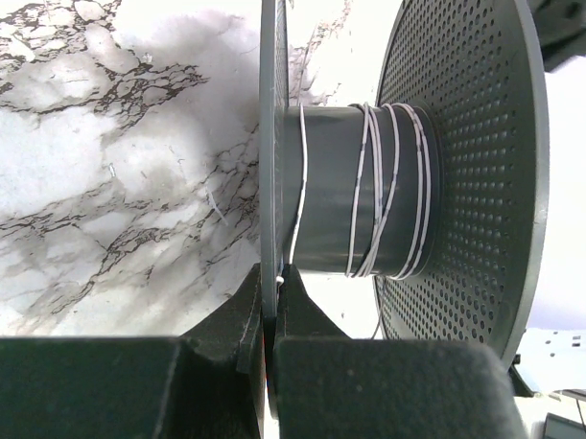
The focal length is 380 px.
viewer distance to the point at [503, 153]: 104 millimetres
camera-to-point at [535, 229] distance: 90 millimetres
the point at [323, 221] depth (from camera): 151 millimetres
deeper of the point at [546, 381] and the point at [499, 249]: The point at [546, 381]
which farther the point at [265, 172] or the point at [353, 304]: The point at [353, 304]
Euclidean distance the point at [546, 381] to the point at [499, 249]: 440 millimetres
